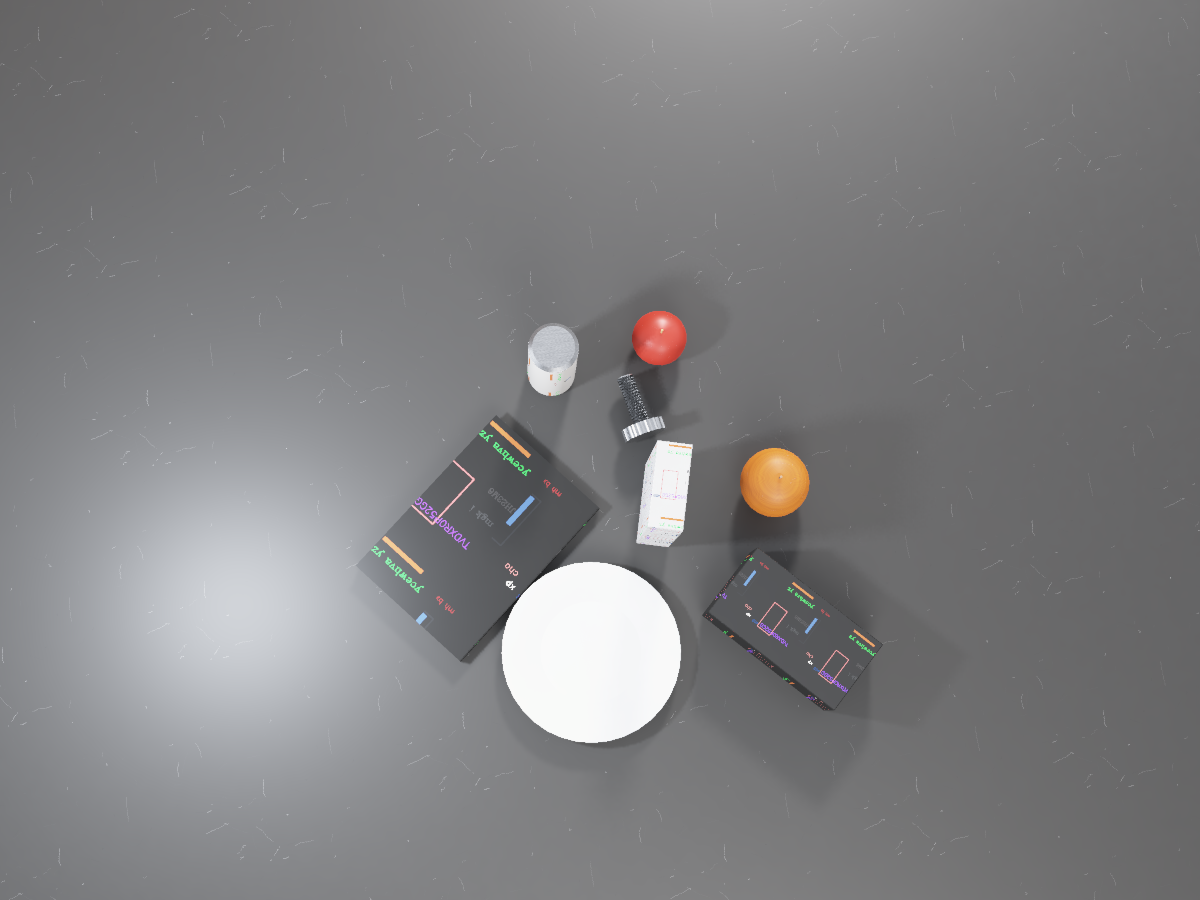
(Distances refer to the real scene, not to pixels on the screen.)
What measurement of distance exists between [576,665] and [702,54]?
72.3cm

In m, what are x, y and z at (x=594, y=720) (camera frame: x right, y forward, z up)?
(-0.006, 1.717, -0.292)

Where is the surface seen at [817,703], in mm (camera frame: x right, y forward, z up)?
(236, 1725, -275)

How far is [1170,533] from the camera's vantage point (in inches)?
70.60

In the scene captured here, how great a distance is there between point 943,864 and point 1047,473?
1.474ft

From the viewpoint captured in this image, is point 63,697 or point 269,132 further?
point 269,132

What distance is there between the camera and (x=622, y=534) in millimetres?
1763

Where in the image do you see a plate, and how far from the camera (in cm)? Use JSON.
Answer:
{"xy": [591, 652], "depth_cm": 173.6}

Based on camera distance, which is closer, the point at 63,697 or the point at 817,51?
the point at 63,697

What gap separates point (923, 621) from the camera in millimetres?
1764

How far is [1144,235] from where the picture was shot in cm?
184.8

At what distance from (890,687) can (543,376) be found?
513 millimetres

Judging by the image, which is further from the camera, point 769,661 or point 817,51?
point 817,51

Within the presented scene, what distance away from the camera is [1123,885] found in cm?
172.8

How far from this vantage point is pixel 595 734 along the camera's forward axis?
5.610 feet

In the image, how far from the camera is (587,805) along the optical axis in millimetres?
1714

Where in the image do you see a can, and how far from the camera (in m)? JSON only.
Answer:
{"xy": [552, 359], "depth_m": 1.653}

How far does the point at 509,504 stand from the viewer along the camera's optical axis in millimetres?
1745

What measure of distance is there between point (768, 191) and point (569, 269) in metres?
0.25
